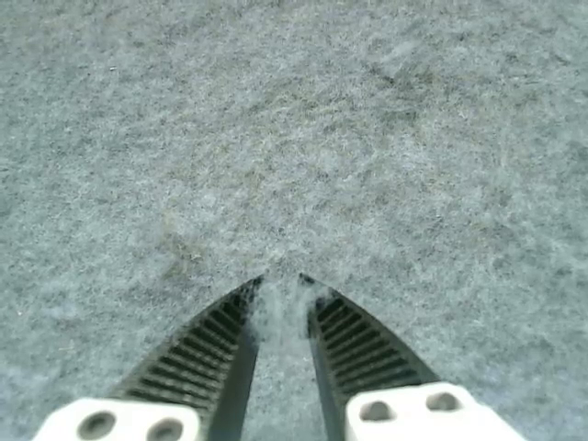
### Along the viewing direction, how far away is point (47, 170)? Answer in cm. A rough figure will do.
19 centimeters

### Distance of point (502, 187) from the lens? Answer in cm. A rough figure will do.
17 centimeters

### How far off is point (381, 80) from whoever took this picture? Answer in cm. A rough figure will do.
20 centimeters

